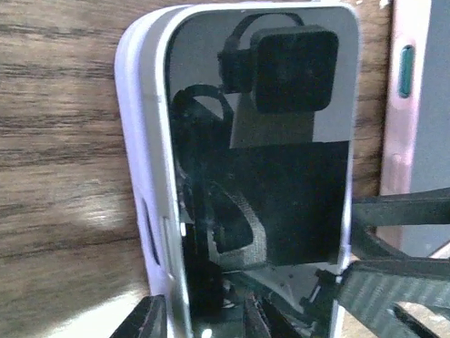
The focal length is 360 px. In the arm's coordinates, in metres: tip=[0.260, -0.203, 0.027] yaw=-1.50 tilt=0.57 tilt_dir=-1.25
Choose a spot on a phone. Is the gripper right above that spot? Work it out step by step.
Phone: pixel (236, 92)
Where the gripper would land: (204, 316)
Error right in the picture ≈ 0.010 m
Error up in the picture ≈ 0.057 m
Picture right, in the arm's axes = (cos(yaw), sin(yaw)) = (cos(-1.50), sin(-1.50)) = (0.071, -0.997)
Picture up, in the arm's axes = (-sin(yaw), cos(yaw)) = (0.997, 0.071)
Move = error right × picture right + error up × picture up = 0.010 × (0.071, -0.997) + 0.057 × (0.997, 0.071) = (0.058, -0.006) m
Goal = tip + move = (0.260, -0.203) + (0.058, -0.006) = (0.318, -0.209) m
Length of the move = √(0.058² + (-0.006)²) = 0.058 m
Lined up (within 0.02 m)? 0.058 ≥ 0.02, so no
